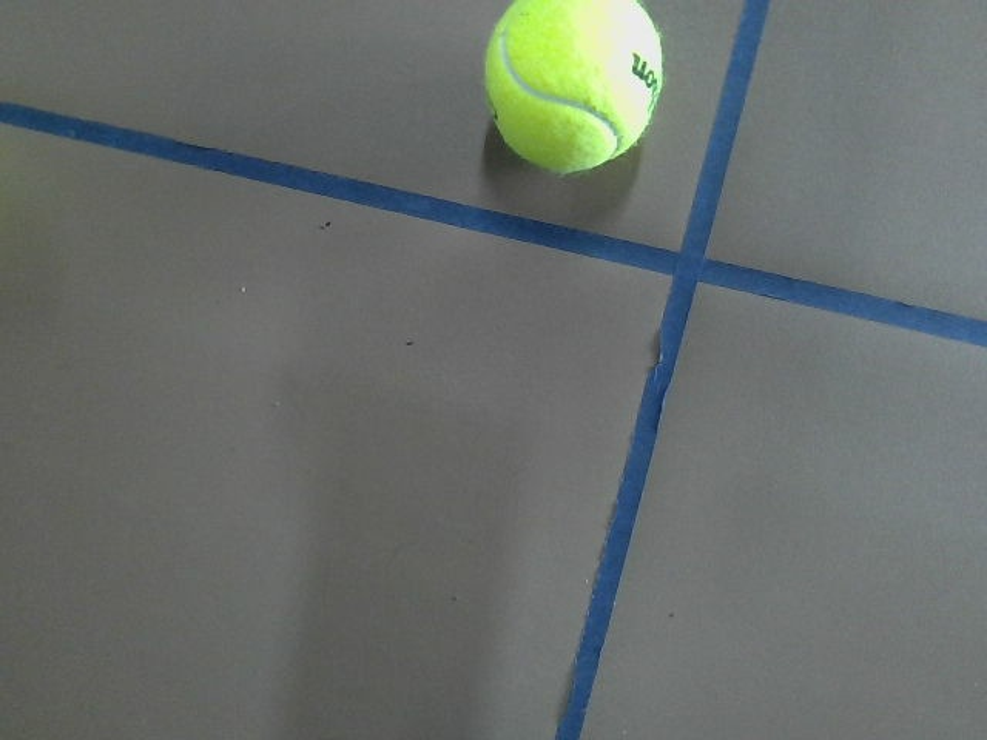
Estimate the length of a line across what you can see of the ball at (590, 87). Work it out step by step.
Real size ≈ 6.3 cm
Opposite edges: (486, 87), (660, 87)
Size in pixels = 660 − 486 = 174 px
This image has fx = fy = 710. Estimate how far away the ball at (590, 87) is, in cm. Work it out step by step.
Distance = focal length × real size / size in pixels = 710 × 6.3 / 174 = 25.7 cm
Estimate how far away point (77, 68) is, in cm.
33.1
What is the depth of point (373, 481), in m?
0.32
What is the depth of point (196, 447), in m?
0.33
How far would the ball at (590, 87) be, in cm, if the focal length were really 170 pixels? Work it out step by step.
Distance = focal length × real size / size in pixels = 170 × 6.3 / 174 = 6.2 cm
